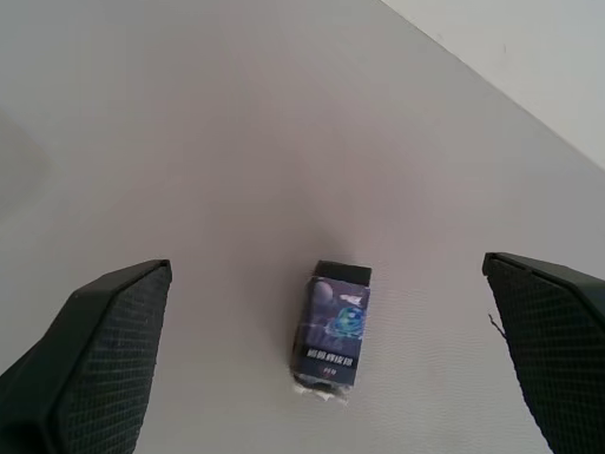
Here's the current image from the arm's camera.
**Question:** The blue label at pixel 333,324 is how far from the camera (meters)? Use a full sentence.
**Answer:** The estimated depth of the blue label at pixel 333,324 from the camera is 0.138 meters.

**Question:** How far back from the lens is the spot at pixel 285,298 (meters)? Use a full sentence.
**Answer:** The estimated depth of the spot at pixel 285,298 from the camera is 0.142 meters.

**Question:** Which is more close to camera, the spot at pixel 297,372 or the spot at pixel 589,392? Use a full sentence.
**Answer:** Between the spot at pixel 297,372 and the spot at pixel 589,392, the one more in the foreground is the spot at pixel 589,392.

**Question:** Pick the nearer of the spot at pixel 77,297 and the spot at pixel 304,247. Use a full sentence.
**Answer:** Between the spot at pixel 77,297 and the spot at pixel 304,247, the one more in the foreground is the spot at pixel 77,297.

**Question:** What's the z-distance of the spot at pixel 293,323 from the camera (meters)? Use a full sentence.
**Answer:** The spot at pixel 293,323 is at a depth of 0.141 meters.

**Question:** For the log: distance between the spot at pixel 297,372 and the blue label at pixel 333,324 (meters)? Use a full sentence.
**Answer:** Measured in 3D, the distance from the spot at pixel 297,372 to the blue label at pixel 333,324 is 0.017 meters.

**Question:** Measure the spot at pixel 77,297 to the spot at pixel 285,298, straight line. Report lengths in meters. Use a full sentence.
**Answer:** A straight line from the spot at pixel 77,297 to the spot at pixel 285,298 would be 0.077 meters long.

